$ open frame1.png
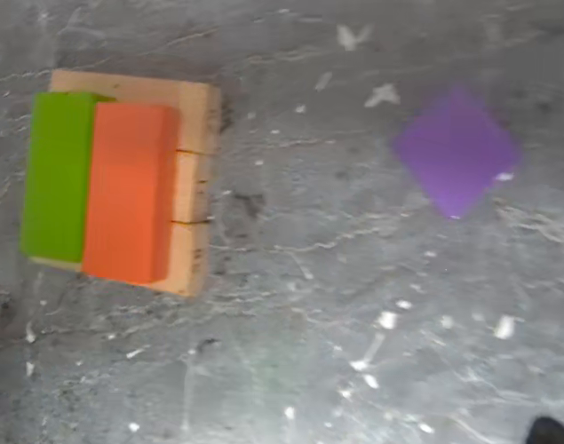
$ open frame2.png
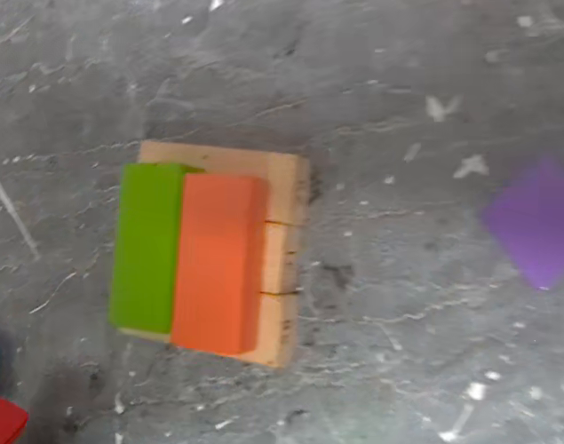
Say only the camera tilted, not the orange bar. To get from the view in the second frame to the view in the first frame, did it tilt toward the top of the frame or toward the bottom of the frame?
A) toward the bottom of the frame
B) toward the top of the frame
A
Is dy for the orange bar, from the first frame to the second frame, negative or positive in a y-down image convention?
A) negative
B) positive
B
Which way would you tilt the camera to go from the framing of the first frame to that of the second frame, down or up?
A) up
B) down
A
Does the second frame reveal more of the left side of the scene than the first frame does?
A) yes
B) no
A
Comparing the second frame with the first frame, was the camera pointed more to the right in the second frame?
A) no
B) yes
A
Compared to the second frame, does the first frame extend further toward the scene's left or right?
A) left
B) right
B
